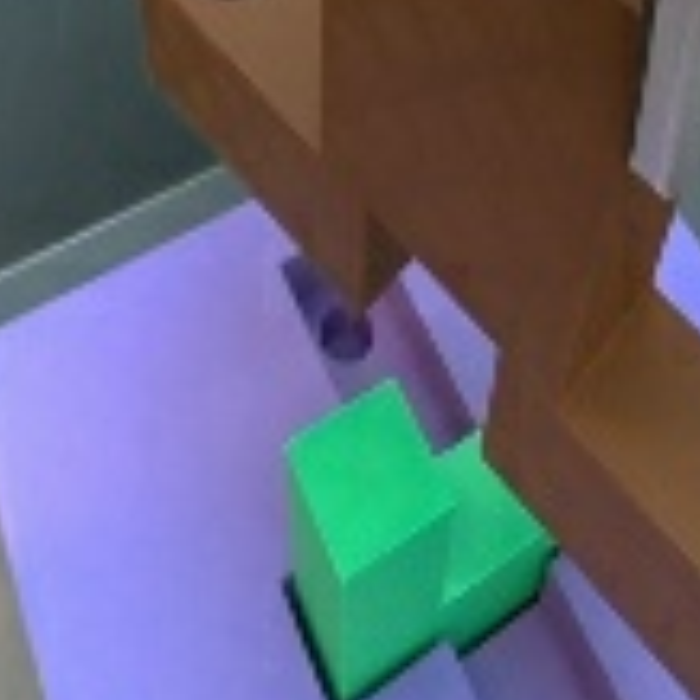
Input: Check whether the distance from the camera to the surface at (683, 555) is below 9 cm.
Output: No.
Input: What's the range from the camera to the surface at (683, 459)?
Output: ~17.4 cm.
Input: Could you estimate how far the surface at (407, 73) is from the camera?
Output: ~16.1 cm.
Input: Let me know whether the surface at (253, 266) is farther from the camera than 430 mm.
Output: No.
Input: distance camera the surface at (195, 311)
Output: ~32.8 cm.
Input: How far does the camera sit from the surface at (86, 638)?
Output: ~28.4 cm.
